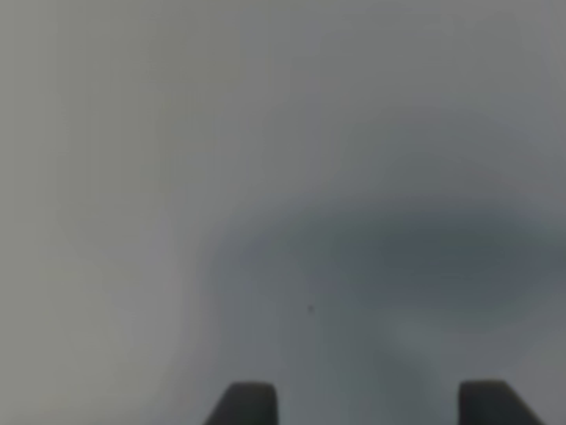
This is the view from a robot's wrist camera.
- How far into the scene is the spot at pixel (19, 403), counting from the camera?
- 347 millimeters
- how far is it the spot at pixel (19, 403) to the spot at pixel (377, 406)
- 126 millimeters
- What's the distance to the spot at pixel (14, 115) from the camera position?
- 394 millimeters
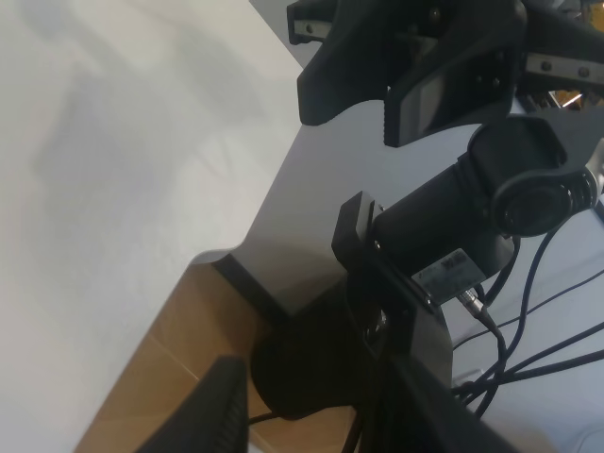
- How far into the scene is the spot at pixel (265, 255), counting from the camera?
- 1433 millimeters
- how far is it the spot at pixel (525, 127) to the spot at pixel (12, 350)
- 367 millimeters
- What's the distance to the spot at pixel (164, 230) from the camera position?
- 358 millimeters
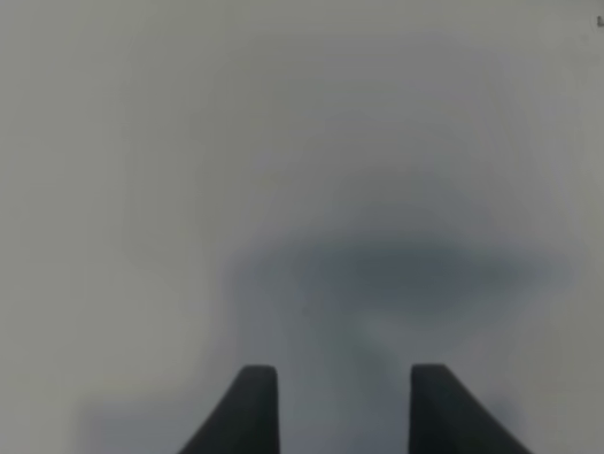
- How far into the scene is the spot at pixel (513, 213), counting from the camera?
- 358 millimeters
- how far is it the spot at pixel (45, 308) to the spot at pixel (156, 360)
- 65 millimeters
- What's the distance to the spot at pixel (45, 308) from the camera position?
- 360 millimeters
